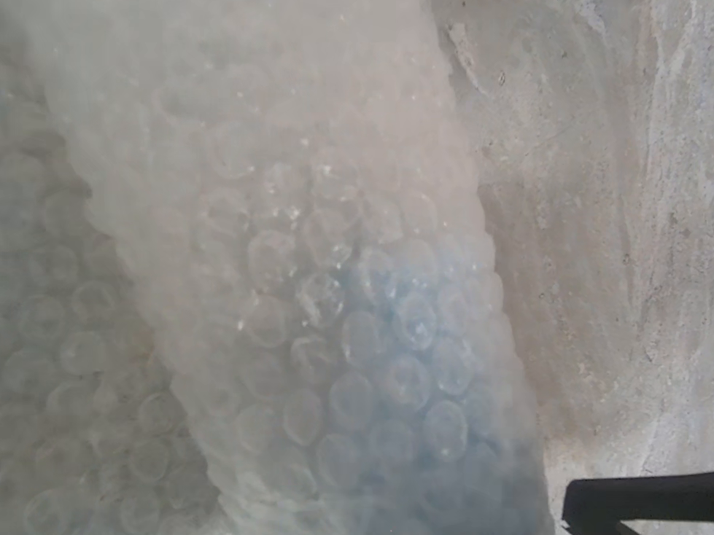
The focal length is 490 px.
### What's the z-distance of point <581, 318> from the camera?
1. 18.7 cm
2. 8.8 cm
1

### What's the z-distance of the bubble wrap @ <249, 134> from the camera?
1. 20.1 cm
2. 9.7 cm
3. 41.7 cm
2

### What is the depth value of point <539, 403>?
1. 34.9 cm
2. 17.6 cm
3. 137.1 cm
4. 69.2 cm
2

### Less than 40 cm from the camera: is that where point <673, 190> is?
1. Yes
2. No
1

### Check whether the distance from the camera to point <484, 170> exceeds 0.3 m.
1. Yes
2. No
2

